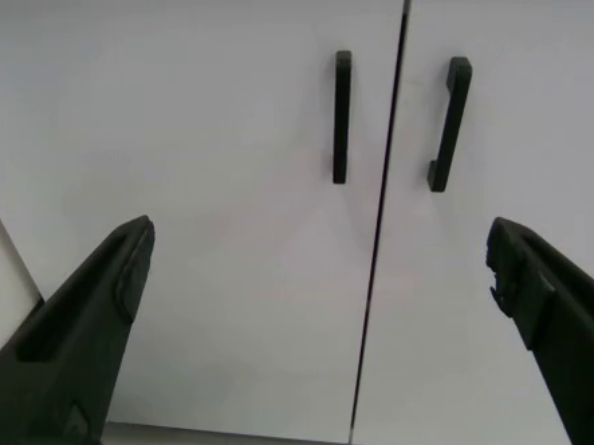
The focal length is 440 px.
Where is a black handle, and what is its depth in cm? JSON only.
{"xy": [460, 73], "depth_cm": 32.5}
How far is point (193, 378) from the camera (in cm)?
63.9
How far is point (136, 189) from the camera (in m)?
0.429
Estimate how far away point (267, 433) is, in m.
0.727
